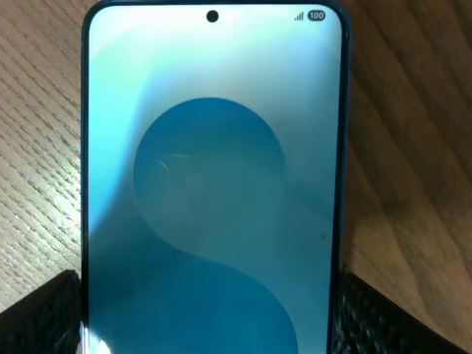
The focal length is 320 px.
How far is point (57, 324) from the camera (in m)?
0.08
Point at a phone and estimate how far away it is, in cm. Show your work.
Position in the image: (216, 78)
Opposite edges: (82, 177), (342, 177)
Apparent size = 342 - 82 = 260 px
Real size ≈ 7.4 cm
Depth = focal length * real size / apparent size = 320 * 7.4 / 260 = 9.1 cm
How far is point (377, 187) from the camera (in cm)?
11.1
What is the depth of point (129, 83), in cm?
8.9
